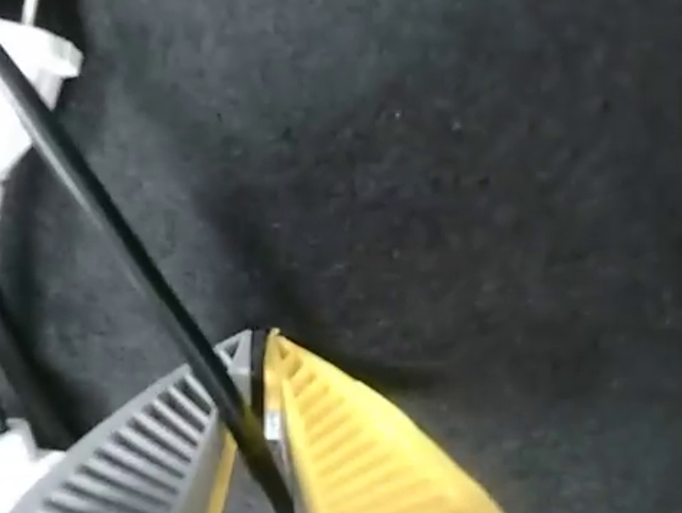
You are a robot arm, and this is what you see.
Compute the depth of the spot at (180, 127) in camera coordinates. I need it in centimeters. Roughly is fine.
~11 centimetres
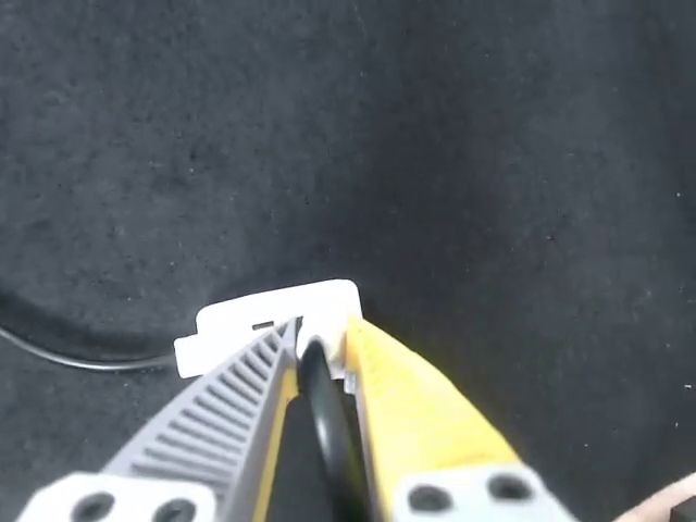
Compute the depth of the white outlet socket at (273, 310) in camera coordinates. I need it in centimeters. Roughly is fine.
~14 centimetres
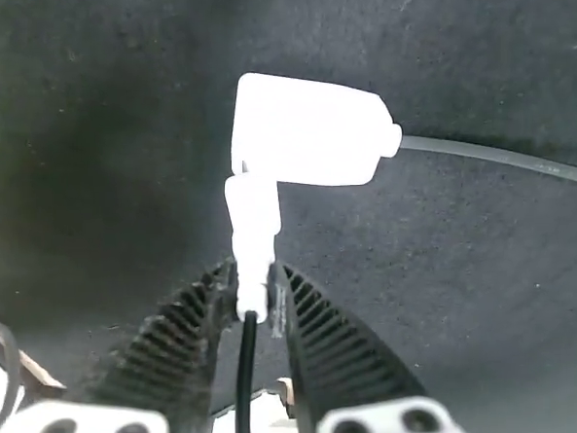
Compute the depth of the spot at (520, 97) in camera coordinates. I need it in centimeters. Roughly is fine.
~15 centimetres
